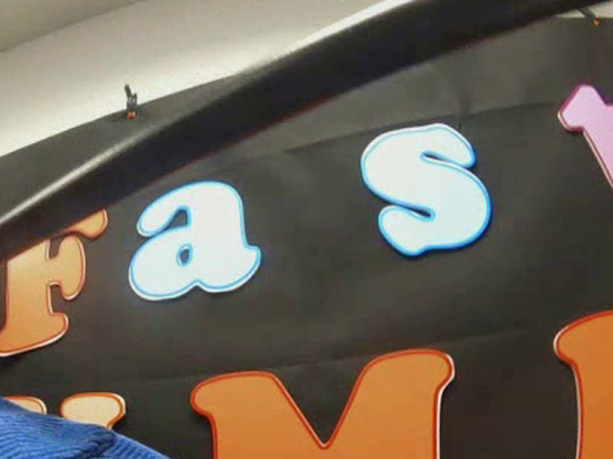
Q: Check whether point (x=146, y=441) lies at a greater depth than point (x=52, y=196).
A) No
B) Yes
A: B) Yes
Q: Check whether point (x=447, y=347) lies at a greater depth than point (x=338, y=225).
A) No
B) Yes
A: A) No
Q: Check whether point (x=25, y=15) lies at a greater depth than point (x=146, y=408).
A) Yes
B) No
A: A) Yes
